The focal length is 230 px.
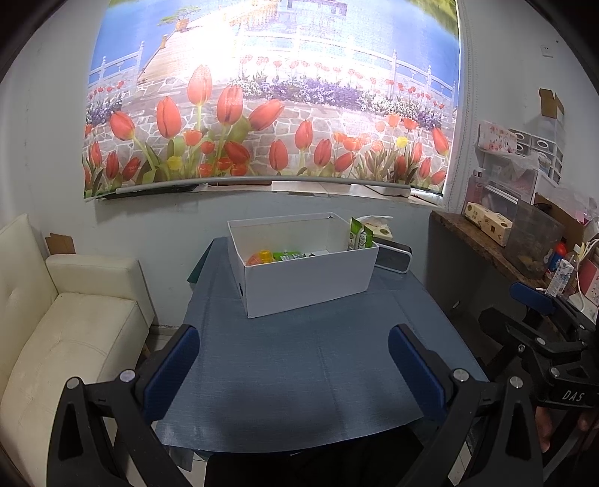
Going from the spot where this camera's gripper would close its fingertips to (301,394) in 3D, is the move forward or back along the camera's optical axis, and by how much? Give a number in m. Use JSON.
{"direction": "forward", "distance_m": 0.167}

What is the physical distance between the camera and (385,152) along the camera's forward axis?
0.721 meters

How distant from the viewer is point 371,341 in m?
0.393

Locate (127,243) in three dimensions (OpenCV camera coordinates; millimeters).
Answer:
(-677, -62, 747)

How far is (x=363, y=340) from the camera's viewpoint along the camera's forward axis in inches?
15.54

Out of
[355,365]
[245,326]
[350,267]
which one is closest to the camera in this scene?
[355,365]

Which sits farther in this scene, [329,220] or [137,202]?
[137,202]

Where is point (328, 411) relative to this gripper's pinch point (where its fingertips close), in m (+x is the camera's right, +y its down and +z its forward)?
(0.047, 0.182, 0.145)

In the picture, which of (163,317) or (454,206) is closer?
(454,206)

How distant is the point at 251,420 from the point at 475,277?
4.758 ft

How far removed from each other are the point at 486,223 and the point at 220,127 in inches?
39.28

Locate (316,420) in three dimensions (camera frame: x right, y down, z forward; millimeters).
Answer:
(30, 224, 262)

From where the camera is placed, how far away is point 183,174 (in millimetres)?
627

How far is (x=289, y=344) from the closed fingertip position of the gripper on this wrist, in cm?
27.4

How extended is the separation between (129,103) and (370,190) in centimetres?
97.2

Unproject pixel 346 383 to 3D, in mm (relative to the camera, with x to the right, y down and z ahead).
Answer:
(80, 194, 317)

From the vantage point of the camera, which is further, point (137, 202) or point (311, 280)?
point (137, 202)

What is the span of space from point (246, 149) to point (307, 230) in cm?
31.6

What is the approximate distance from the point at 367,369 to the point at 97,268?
1001mm

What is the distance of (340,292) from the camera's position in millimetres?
485

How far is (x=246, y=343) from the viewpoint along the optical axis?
0.373 metres

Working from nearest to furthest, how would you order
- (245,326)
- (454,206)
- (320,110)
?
(245,326) → (320,110) → (454,206)

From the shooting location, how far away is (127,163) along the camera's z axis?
1.824 feet

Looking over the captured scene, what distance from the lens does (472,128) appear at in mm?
641

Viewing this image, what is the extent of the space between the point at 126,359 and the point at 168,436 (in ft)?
2.069

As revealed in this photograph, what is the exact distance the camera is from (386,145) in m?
0.706

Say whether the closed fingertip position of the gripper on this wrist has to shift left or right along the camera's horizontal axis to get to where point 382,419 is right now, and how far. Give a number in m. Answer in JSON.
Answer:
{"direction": "right", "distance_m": 0.128}
